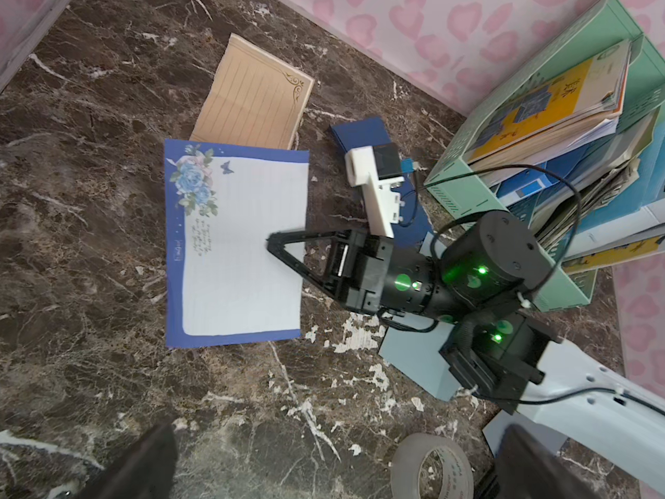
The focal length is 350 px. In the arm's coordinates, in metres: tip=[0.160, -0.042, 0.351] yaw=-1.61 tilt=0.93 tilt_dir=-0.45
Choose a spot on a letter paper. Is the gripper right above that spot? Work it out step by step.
Letter paper: at (237, 246)
Spot straight below the gripper: (188, 401)
Error right in the picture ≈ 0.009 m
Error up in the picture ≈ 0.124 m
Picture right, in the arm's axes = (cos(yaw), sin(yaw)) = (cos(-1.61), sin(-1.61)) = (-0.039, -0.999)
Picture up, in the arm's axes = (-sin(yaw), cos(yaw)) = (0.999, -0.039)
Move = error right × picture right + error up × picture up = 0.009 × (-0.039, -0.999) + 0.124 × (0.999, -0.039) = (0.124, -0.014) m
Goal = tip + move = (0.160, -0.042) + (0.124, -0.014) = (0.284, -0.056) m
Distance to move = √(0.124² + (-0.014)²) = 0.125 m
Lined up (within 0.02 m)? 0.125 ≥ 0.02, so no
